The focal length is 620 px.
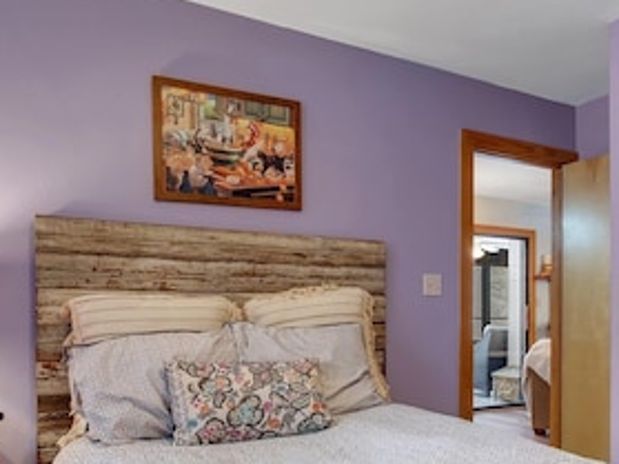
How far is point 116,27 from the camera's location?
2835 millimetres

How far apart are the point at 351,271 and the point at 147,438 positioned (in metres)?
1.33

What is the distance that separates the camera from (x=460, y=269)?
134 inches

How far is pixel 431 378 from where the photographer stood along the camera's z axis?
3.21 meters

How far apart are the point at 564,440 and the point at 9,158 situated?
3.32m

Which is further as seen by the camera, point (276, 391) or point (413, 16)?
point (413, 16)

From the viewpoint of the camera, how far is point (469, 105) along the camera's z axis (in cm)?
356

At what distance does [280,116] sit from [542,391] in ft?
12.0

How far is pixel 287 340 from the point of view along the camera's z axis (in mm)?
2467

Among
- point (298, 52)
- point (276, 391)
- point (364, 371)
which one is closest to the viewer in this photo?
point (276, 391)

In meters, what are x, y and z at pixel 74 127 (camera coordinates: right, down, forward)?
(-0.90, -0.39, 2.73)

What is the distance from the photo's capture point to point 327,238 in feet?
10.0

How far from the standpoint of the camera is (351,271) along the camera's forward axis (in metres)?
3.07

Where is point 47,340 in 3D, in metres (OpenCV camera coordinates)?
(-0.96, 0.43, 2.49)

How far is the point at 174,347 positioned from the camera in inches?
89.7

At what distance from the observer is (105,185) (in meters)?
2.75

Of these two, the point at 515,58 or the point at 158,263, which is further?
the point at 515,58

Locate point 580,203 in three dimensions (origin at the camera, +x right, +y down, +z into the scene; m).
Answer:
(1.67, -0.18, 3.65)

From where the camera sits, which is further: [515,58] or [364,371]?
[515,58]

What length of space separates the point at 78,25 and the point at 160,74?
33 cm

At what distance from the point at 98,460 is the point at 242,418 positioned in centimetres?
44

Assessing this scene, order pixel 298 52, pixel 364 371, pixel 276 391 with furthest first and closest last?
1. pixel 298 52
2. pixel 364 371
3. pixel 276 391

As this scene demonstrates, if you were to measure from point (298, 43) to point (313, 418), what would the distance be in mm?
1867
